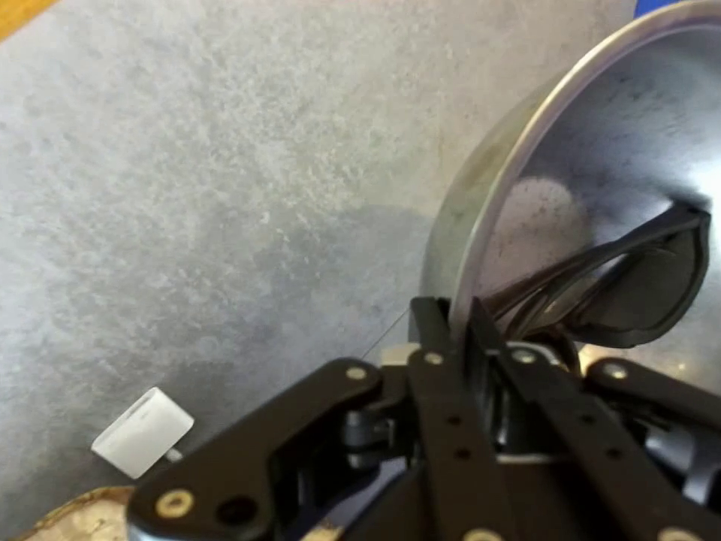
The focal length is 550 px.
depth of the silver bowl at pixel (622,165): 23.0 cm
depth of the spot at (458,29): 30.5 cm
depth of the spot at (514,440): 11.5 cm
